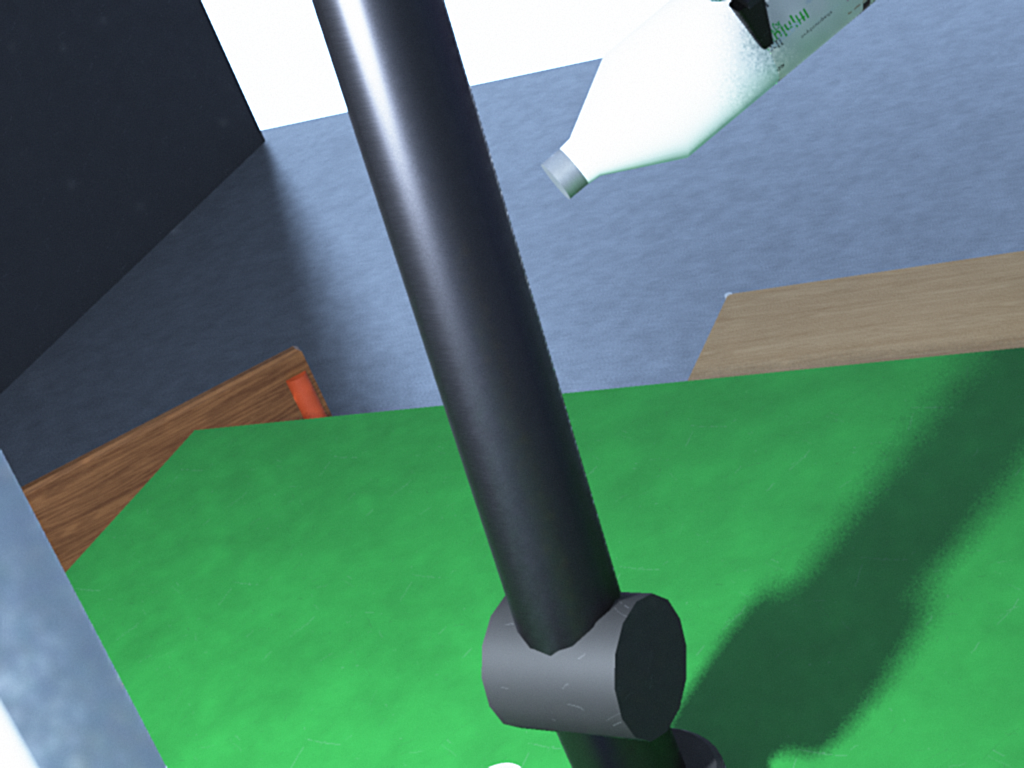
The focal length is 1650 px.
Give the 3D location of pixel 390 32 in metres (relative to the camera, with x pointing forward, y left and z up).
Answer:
(0.764, 0.056, 0.163)

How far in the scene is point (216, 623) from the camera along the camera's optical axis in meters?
1.35

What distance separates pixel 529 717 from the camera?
35.68 inches

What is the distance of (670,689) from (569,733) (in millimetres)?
61

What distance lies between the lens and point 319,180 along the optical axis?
5455 millimetres

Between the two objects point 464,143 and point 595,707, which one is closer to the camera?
point 464,143

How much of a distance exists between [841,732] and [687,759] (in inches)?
3.90

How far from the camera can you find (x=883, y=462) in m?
1.22

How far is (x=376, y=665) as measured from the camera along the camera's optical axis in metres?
1.22

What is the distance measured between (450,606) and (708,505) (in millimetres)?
211

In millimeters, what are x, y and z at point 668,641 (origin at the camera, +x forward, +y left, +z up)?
(909, -86, -142)

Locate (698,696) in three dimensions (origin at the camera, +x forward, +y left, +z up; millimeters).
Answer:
(1063, -120, -202)

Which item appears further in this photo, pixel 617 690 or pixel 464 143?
pixel 617 690

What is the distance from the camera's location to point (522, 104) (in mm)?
5390

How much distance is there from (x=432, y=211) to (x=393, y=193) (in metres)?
0.02

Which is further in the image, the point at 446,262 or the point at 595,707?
the point at 595,707

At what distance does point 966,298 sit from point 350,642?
3.445ft

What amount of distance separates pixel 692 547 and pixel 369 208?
3.93 metres

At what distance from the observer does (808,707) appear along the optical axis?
3.340 feet

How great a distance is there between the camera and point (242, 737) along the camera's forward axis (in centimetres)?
120.2

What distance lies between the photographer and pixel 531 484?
0.85 m
